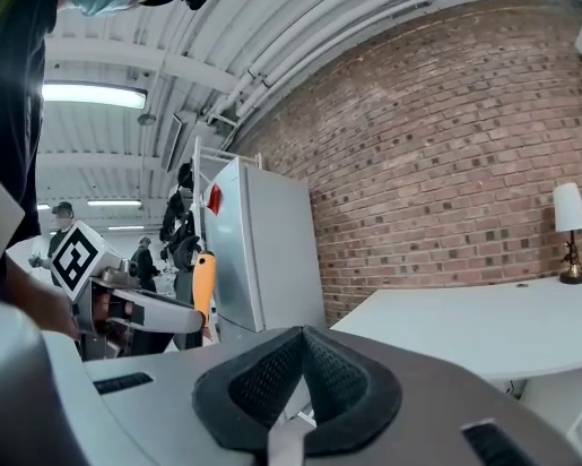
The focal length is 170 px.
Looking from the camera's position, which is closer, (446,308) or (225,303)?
(446,308)

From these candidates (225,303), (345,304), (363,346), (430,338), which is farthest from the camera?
(345,304)

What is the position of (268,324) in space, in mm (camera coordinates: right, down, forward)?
(-116, 448, 778)

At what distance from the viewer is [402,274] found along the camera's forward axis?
80.5 cm

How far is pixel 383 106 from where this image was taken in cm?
83.5

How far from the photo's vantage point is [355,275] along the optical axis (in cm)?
101.0

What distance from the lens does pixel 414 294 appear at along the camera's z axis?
0.69 metres

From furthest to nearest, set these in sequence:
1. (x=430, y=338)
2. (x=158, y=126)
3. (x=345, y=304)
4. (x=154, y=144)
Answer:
1. (x=154, y=144)
2. (x=158, y=126)
3. (x=345, y=304)
4. (x=430, y=338)

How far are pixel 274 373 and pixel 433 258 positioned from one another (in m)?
0.96

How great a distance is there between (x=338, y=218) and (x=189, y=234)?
1.04 metres

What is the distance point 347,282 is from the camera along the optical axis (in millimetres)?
1051

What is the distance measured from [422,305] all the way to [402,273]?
275mm

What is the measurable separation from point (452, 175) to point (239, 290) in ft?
3.96

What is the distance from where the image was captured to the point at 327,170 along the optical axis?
115.3 centimetres

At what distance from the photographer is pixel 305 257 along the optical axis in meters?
1.06

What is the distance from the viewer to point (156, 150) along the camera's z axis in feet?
7.74

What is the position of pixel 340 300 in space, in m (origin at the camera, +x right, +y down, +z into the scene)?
(0.337, 0.460, 1.085)

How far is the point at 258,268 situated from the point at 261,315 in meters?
0.23

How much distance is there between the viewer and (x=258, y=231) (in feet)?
2.74

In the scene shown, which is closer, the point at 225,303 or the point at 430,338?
the point at 430,338

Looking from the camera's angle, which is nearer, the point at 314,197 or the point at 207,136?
the point at 314,197

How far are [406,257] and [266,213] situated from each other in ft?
2.58

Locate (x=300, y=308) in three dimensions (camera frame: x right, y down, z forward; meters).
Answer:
(0.050, 0.442, 0.948)
